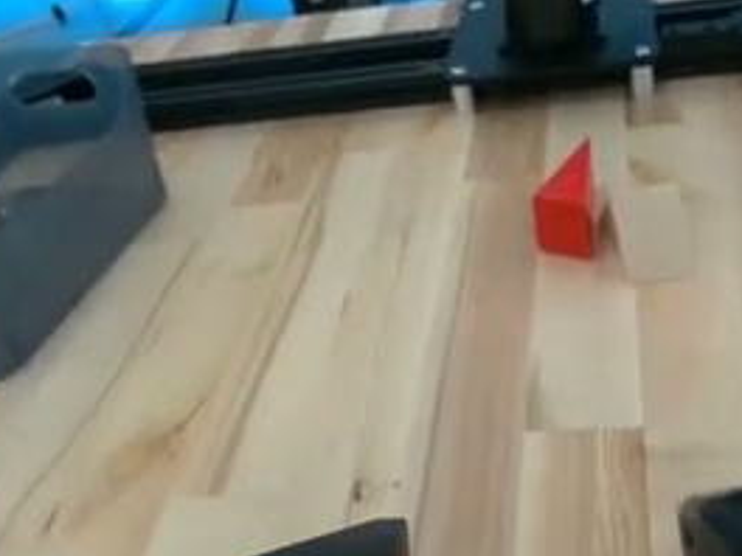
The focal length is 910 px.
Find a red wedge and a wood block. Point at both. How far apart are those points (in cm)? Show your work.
Red wedge: pixel (566, 200), depth ~ 40.9 cm
Wood block: pixel (659, 228), depth ~ 42.4 cm
Offset in the image plane ~ 4.6 cm
Depth offset = 42.4 - 40.9 = 1.5 cm
Distance = sqrt(offset in the image plane**2 + depth offset**2) = sqrt(4.6**2 + 1.5**2) = 4.8 cm
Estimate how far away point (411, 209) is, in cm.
47.8
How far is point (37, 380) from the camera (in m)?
0.412
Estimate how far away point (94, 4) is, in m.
3.665
